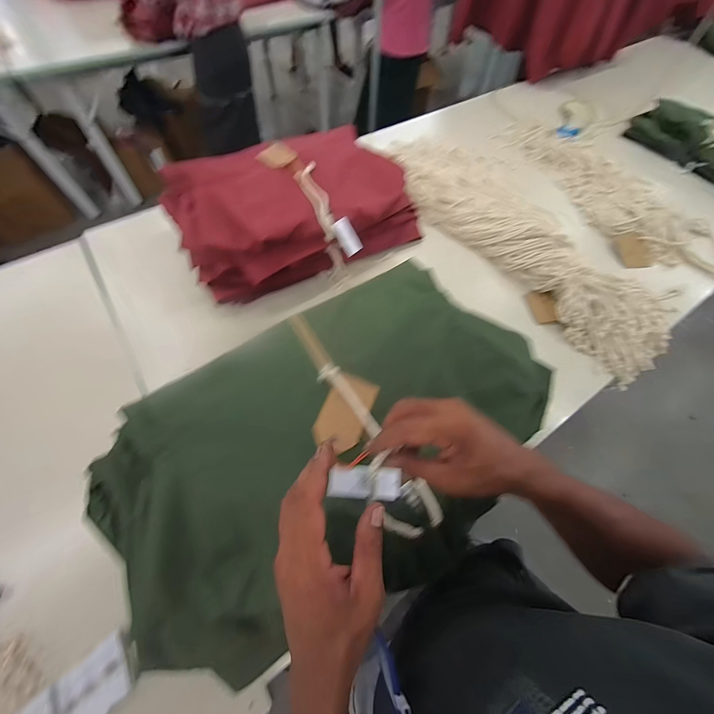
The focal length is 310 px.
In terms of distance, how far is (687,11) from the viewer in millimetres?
1412

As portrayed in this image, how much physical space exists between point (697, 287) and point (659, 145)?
713mm

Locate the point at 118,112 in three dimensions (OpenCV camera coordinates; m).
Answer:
(-1.517, -1.553, 1.966)

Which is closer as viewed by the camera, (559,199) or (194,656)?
(194,656)

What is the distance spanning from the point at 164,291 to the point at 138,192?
1.647 m

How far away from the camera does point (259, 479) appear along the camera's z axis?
38.9 centimetres

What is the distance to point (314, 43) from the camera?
6.727 feet

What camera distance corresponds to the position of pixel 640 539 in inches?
11.01

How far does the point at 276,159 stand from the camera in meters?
0.728

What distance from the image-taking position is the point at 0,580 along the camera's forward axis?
521 millimetres

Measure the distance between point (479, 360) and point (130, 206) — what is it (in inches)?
96.02

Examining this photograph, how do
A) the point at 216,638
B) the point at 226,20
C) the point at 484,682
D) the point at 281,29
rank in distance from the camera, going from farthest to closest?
the point at 281,29 → the point at 226,20 → the point at 216,638 → the point at 484,682

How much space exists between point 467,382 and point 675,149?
155.4cm

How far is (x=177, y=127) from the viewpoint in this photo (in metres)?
2.052

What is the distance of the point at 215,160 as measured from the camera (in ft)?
2.352

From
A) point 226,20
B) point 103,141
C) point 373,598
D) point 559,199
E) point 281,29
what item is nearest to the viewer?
point 373,598

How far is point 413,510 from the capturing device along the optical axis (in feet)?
1.229

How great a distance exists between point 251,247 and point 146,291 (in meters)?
0.376

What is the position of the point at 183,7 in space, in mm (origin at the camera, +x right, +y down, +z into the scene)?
(-753, -1512, 1340)

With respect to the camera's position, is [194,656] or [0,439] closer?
[194,656]

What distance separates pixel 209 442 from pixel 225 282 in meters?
0.475

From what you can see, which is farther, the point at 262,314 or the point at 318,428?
the point at 262,314

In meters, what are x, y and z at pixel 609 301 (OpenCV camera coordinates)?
(0.628, -0.137, 0.770)
